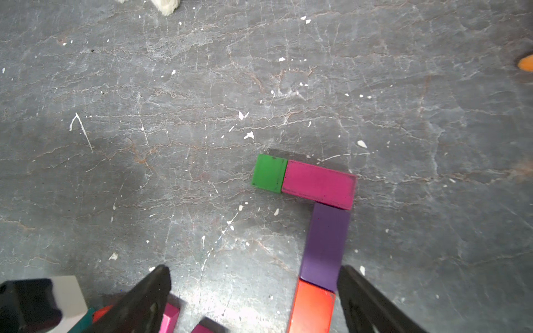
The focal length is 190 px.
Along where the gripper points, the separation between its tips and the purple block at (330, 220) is 6.0 centimetres.
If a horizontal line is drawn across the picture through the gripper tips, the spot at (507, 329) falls below it.
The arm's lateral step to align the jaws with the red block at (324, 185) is 5.8 centimetres to the right.
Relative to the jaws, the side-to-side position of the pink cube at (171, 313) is 8.1 centimetres to the left.
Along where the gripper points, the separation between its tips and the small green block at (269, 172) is 9.2 centimetres.
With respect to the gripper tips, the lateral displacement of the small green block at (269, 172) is 1.0 centimetres to the right.
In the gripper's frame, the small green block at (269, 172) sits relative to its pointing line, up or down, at 0.5 centimetres up.
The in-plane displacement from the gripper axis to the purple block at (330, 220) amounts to 6.1 centimetres to the right and 2.0 centimetres down.
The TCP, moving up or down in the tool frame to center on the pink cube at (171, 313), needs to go 10.5 centimetres down.
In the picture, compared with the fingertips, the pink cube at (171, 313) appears lower.
